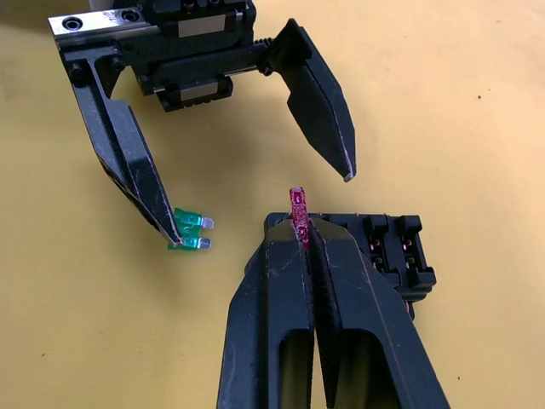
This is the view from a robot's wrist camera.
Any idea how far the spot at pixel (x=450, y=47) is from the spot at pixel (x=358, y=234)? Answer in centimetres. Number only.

20.8

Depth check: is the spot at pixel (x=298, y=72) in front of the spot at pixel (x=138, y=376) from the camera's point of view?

no

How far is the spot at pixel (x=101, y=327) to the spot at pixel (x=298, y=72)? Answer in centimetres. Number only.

13.8

